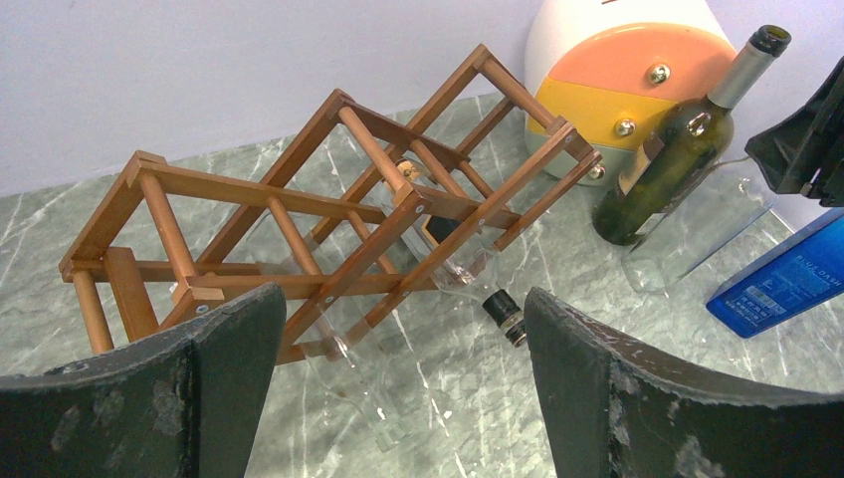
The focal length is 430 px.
Measured left/right from the fingertips, the black cap @ (771,39) sits 12 inches to the right.
Distance from the claw tips to the bottle @ (687,141) is estimated at 17 inches.
The scene depth at the black cap @ (771,39) is 14 inches.
